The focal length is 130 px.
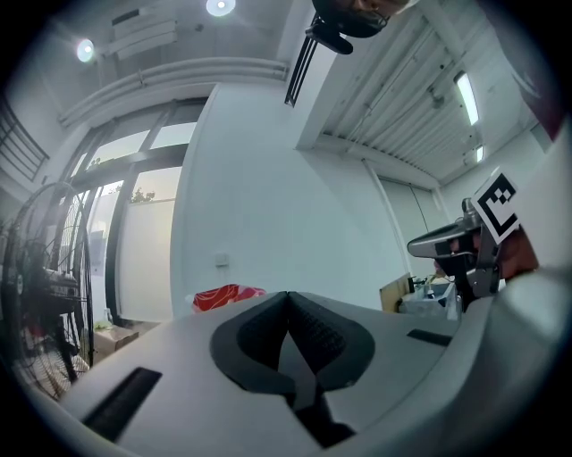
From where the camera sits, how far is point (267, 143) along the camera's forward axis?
1401 mm

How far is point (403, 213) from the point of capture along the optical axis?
2.047 meters

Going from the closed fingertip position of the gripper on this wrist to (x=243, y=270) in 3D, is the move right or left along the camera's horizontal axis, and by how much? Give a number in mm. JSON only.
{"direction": "left", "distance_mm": 303}

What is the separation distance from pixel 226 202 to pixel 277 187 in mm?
469

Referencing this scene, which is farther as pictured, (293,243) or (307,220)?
(307,220)

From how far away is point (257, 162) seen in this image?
1.260 metres

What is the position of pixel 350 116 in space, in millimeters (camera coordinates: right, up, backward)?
(855, 1452, -1377)

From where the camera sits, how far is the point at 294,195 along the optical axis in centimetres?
124.1

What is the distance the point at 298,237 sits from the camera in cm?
110.7

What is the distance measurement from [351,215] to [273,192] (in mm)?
853

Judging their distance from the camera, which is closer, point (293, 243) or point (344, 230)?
point (293, 243)

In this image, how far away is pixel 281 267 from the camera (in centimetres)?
98.7

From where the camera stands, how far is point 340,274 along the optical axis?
1096 millimetres

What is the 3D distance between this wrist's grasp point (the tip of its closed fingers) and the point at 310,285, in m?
0.991

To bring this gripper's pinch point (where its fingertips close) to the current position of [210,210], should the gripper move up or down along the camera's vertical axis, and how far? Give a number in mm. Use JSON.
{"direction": "up", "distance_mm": 187}

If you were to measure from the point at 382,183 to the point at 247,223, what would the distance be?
97.42 inches

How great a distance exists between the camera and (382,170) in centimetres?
212.8

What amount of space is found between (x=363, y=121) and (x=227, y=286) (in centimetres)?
228.3

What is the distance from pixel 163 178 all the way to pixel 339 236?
2139mm

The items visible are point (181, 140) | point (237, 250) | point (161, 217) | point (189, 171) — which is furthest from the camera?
point (181, 140)

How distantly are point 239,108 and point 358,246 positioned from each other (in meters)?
2.409

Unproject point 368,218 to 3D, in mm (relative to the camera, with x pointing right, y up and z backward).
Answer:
(972, 103, -1436)

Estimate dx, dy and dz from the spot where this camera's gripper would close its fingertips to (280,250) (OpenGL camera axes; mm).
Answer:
(-48, -126, -918)

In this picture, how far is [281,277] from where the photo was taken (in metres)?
0.962

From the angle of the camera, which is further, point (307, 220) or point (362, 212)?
point (362, 212)

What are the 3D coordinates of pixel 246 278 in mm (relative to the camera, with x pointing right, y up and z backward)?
(-274, -365, -895)

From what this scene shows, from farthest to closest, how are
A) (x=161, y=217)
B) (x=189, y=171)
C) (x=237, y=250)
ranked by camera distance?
(x=161, y=217)
(x=189, y=171)
(x=237, y=250)
